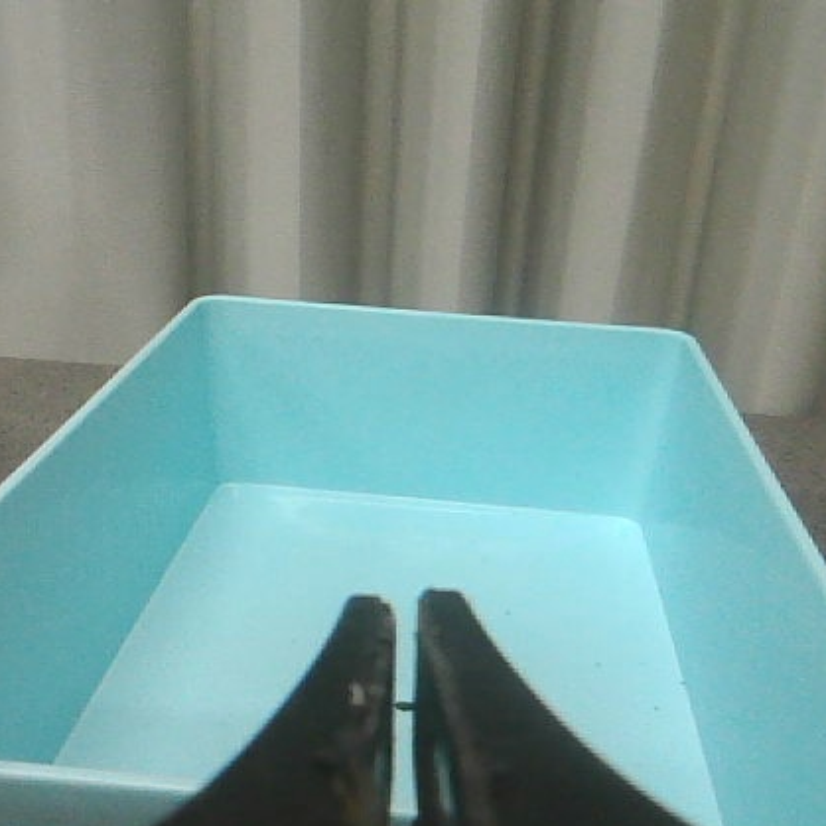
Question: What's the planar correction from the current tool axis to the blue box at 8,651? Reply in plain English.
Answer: Move 4 inches to the left and 3 inches down.

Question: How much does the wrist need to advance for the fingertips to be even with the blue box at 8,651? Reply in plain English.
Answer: About 6 inches, forward only.

